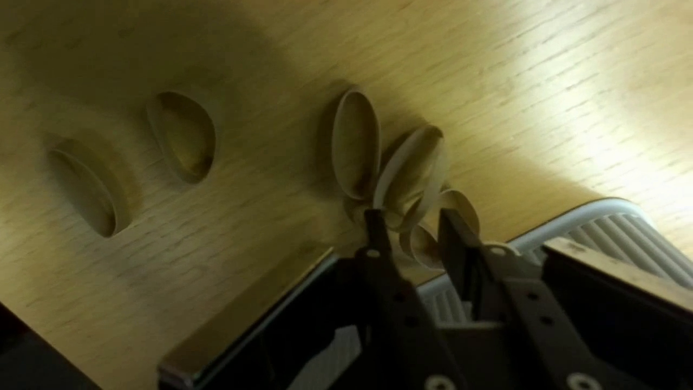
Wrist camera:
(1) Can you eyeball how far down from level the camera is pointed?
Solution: 66 deg
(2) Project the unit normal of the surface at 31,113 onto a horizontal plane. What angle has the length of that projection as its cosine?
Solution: 90 deg
